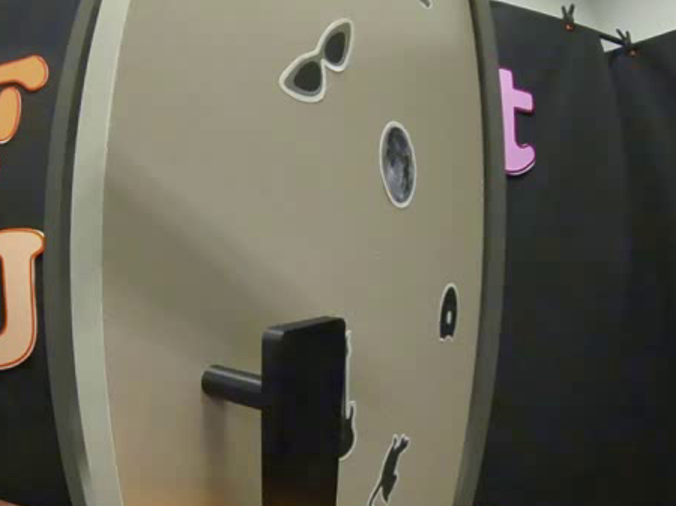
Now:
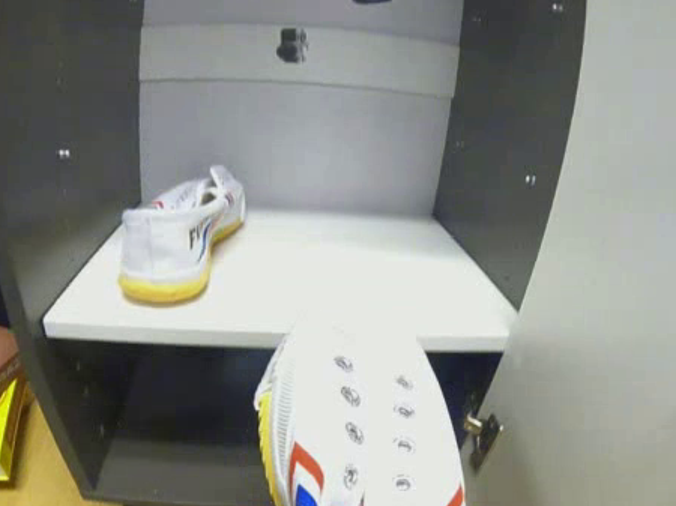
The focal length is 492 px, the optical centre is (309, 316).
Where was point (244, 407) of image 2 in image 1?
out of view
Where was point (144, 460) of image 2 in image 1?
out of view
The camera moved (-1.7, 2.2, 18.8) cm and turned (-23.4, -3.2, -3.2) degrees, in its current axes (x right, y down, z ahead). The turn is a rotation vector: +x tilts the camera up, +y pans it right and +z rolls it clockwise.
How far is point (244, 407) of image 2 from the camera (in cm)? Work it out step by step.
In image 1: out of view, so can't triangulate
Depth by eye ≈ 50.8 cm
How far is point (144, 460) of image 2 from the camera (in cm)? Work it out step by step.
In image 1: out of view, so can't triangulate
Depth by eye ≈ 42.9 cm
